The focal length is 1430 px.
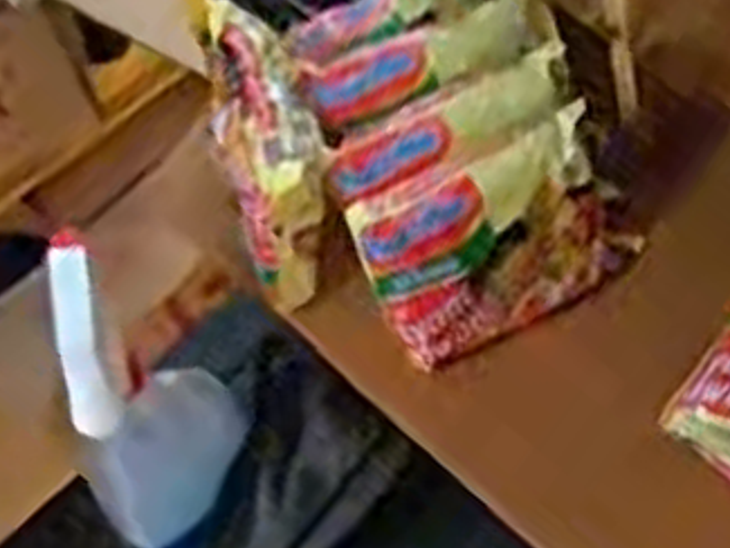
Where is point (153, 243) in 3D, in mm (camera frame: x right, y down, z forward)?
(-190, -27, 1421)

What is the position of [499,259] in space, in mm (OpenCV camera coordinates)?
(65, -7, 695)

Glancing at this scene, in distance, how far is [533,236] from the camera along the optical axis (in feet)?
2.283

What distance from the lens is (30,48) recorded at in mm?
1039

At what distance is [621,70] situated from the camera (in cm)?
68.3

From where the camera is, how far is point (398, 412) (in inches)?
30.34

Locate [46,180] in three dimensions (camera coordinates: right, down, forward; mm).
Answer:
(-258, -76, 1294)

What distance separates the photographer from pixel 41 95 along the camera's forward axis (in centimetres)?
109.2

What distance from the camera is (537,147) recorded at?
2.232ft

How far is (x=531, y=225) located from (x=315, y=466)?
0.662 feet

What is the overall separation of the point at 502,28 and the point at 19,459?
0.978m

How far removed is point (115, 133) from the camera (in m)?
1.321

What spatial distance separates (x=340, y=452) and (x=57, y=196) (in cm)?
59.4

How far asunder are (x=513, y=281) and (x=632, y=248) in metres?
0.069

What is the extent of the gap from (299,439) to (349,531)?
0.058 metres

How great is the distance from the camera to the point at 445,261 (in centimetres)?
69.1

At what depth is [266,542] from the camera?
32.00 inches

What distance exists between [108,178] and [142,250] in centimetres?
9.9
